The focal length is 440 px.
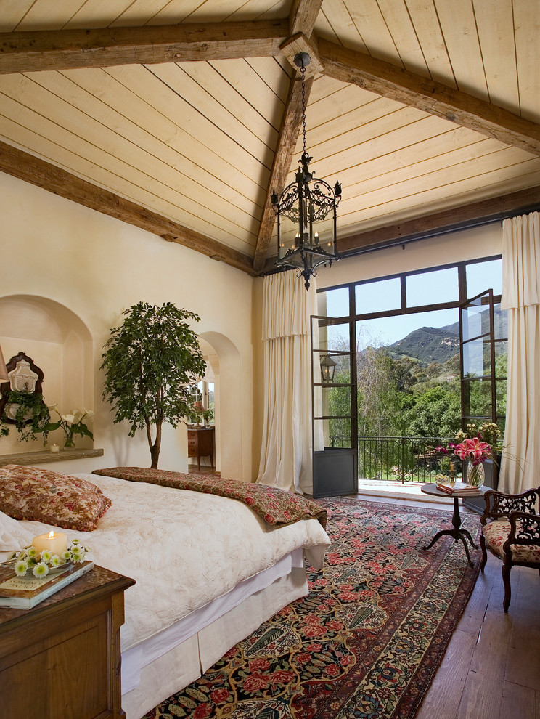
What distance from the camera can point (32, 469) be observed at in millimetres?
2371

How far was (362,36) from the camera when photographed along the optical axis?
3164 millimetres

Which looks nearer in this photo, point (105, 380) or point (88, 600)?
point (88, 600)

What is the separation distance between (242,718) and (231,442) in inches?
193

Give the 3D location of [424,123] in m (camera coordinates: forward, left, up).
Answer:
(3.92, -1.37, 2.10)

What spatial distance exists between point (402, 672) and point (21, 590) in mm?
1695

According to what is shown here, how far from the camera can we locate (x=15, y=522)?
1916mm

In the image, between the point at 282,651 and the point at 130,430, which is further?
the point at 130,430

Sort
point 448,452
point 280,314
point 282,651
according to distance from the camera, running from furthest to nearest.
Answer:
point 280,314
point 448,452
point 282,651

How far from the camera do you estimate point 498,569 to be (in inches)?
125

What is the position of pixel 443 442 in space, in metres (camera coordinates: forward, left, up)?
(7.77, -3.06, -1.46)

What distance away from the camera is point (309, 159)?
3.06m

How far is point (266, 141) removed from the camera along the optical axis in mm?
4387

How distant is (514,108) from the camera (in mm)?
3504

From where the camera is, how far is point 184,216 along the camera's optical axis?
17.1 feet

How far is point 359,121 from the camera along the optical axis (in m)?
3.97

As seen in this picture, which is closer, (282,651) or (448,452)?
(282,651)

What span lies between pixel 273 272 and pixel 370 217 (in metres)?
1.67

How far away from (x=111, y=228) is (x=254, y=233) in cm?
200

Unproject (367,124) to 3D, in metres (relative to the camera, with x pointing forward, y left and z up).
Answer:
(4.00, -0.88, 2.13)

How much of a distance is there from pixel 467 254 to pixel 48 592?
17.5ft

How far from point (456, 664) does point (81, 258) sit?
169 inches

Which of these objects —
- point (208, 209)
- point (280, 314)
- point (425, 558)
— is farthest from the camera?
point (280, 314)
